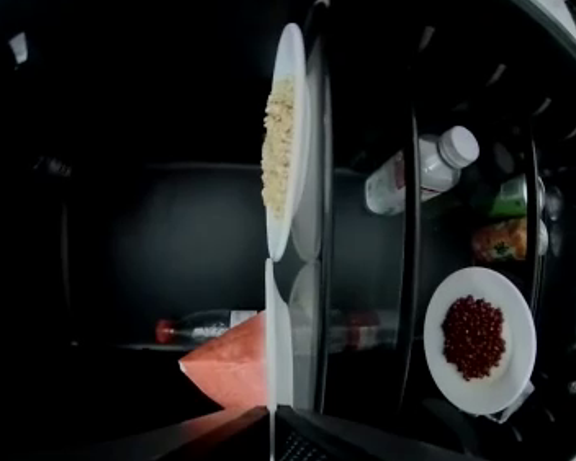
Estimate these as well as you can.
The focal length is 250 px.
- Where along the depth axis is the slice at <228, 357>, counting from the camera, in cm? Just the number.
= 13.1
- What depth does the camera see the cola bottle at <200, 329> at, in cm? Just the number.
= 30.5
- what is distance of pixel <220, 192> to the camera
Answer in cm. Just the number.
= 36.4
- Depth check: is pixel <454, 162> in front of pixel <154, 275> from the camera's point of view? True or false?
= True.
- How far does pixel <184, 231> lie from the point of view of this shot, in cm? Just the number.
= 35.2
- How far away does pixel <225, 299> sit from the point where this was shot, in cm? Just the number.
= 34.5
